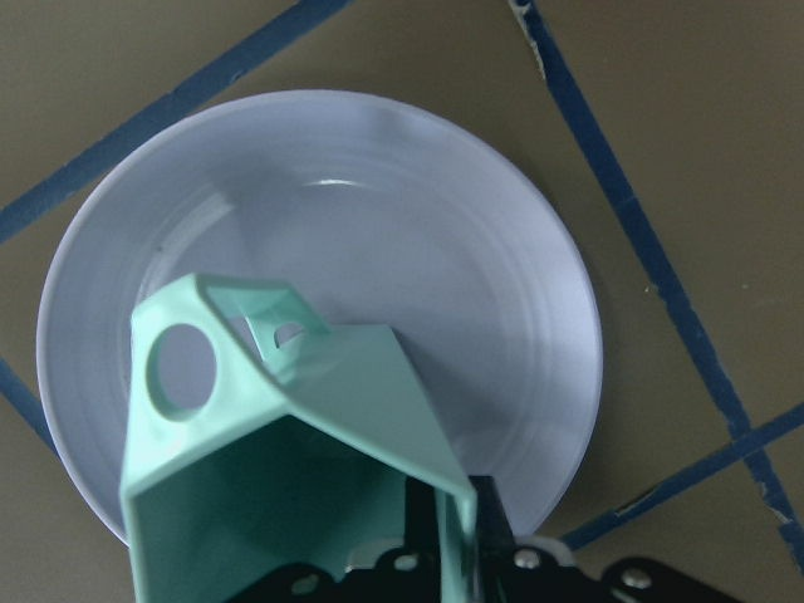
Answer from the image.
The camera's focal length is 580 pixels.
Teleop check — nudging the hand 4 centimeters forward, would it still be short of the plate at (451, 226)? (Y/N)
Y

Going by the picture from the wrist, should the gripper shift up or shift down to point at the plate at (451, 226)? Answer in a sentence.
From the wrist cam's viewpoint, getting the tool on the plate at (451, 226) means going up.

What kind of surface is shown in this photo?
It is a brownish surface crossed by dark blue lines, like a tiled floor or tabletop.

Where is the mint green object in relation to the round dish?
The mint green object is above the round dish and covers part of it from the camera's view.

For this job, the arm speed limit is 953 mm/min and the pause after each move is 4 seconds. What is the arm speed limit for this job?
953 mm/min

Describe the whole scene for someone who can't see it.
The camera looks down at a round, pale dish resting on a brown surface with dark blue lines. A hollow mint green object with a round hole in it is in front of the dish, near the bottom left. Dark gripper parts with shiny screws or pins show along the bottom edge.

